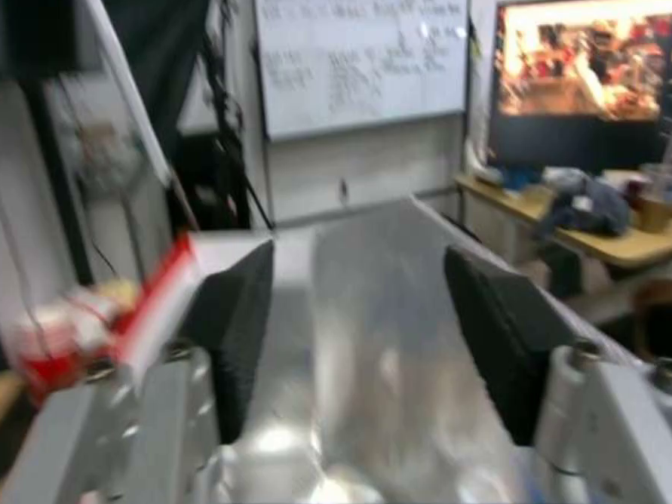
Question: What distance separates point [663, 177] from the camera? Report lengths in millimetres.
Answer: 1037

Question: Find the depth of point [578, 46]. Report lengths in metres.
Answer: 1.079

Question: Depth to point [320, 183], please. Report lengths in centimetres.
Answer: 277.1

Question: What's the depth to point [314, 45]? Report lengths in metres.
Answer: 2.256

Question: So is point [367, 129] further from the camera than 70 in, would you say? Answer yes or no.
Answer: Yes

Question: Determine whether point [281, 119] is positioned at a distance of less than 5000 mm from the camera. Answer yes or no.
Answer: Yes

